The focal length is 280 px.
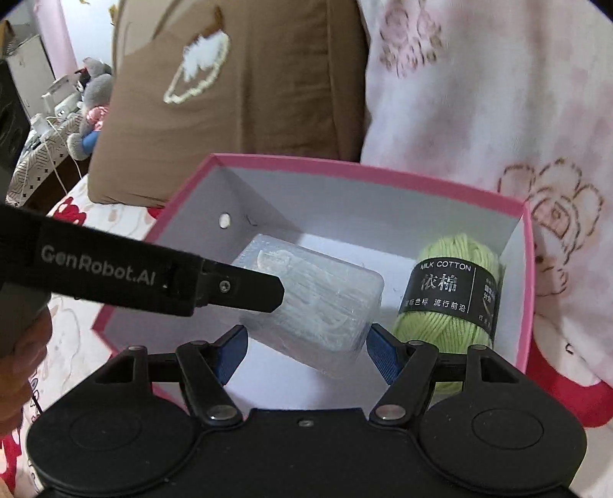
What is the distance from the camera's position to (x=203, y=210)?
0.271 m

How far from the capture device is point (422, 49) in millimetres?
145

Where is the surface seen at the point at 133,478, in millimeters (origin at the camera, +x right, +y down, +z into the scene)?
(-31, 38, 33)

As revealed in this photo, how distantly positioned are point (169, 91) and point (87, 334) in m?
0.370

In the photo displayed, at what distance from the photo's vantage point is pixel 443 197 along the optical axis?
184 millimetres

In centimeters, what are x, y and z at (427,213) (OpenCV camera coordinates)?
(9.4, -4.1, 20.4)

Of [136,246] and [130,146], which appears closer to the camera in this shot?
[136,246]

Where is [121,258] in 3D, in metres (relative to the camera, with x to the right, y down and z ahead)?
(-0.049, -0.002, 0.065)

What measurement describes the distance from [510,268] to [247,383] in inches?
9.33

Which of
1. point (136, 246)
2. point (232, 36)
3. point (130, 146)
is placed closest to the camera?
point (136, 246)

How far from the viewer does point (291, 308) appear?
12.9cm

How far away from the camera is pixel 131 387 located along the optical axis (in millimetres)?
61

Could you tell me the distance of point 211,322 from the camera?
0.284m

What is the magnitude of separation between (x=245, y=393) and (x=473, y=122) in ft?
0.952

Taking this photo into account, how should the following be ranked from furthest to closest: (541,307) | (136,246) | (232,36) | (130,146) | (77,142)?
(77,142) → (130,146) → (232,36) → (541,307) → (136,246)

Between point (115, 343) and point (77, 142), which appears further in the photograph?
point (77, 142)

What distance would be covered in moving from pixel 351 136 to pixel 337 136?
1.7cm

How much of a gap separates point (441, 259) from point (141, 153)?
1.432 feet

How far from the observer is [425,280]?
185 millimetres

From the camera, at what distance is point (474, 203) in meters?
0.174

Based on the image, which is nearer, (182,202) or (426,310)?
(426,310)

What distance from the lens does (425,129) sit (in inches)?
7.30

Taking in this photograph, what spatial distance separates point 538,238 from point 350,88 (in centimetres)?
21.4
